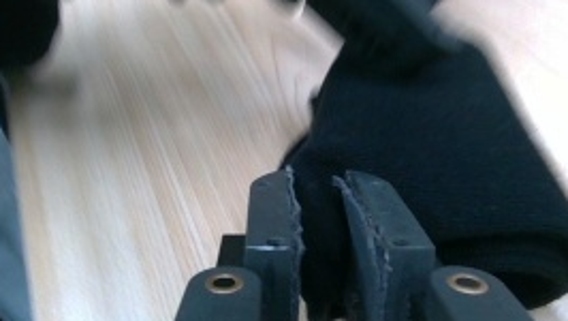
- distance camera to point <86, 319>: 15.0 cm.
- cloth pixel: <453, 148>
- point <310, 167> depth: 10.8 cm.
